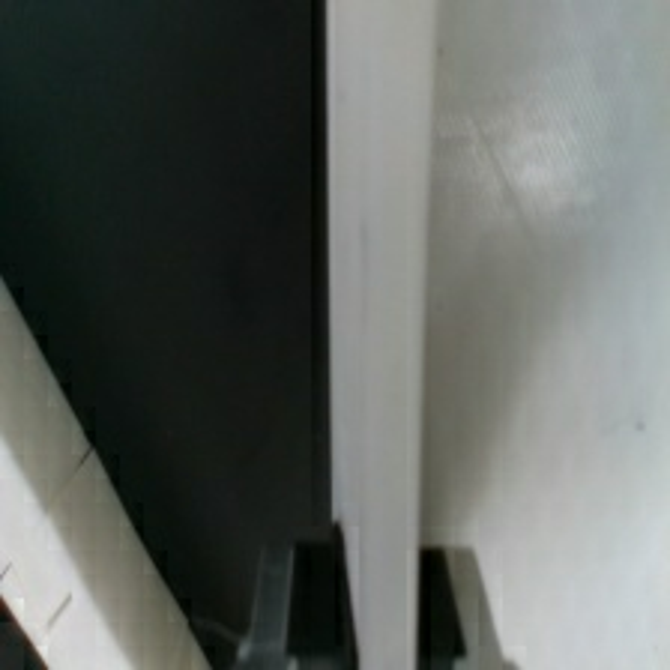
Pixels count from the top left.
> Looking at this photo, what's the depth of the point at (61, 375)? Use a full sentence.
From the viewpoint of this photo, the point at (61, 375) is 6.4 inches away.
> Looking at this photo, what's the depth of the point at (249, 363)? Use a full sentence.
The point at (249, 363) has a depth from the camera of 6.5 inches.
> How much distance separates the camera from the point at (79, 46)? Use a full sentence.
In camera coordinates, the point at (79, 46) has a depth of 5.8 inches.
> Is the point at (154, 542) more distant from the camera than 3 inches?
Yes.
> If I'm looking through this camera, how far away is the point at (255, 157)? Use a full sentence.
The depth of the point at (255, 157) is 6.1 inches.
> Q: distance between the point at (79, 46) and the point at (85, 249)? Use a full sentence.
The distance of the point at (79, 46) from the point at (85, 249) is about 1.4 inches.
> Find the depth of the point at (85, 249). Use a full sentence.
The depth at the point at (85, 249) is 6.2 inches.
